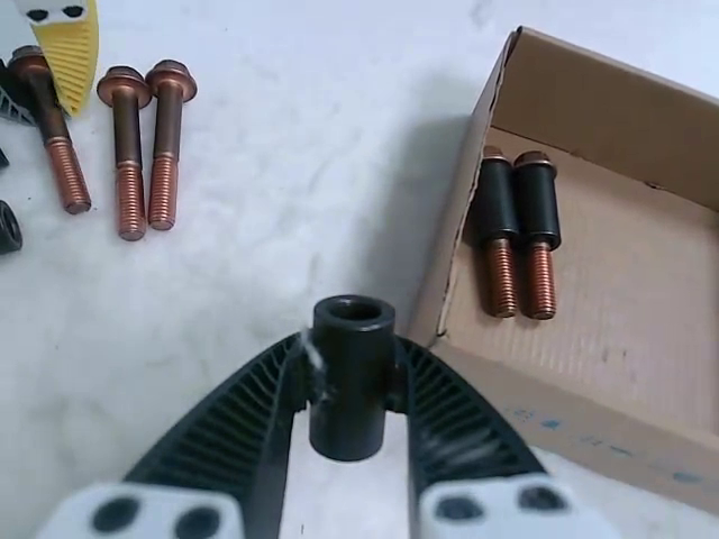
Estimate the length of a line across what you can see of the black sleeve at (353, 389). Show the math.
Real size ≈ 4.1 cm
Edges: (353, 295), (353, 460)
Apparent size = 460 - 295 = 165 px
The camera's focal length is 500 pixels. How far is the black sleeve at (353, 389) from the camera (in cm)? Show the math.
Depth = focal length × real size / apparent size = 500 × 4.1 / 165 = 12.4 cm
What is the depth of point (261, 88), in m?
0.238
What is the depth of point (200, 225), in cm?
20.1
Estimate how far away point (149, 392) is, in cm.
16.9
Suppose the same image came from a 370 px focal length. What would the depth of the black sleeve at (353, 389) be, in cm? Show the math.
Depth = focal length × real size / apparent size = 370 × 4.1 / 165 = 9.2 cm
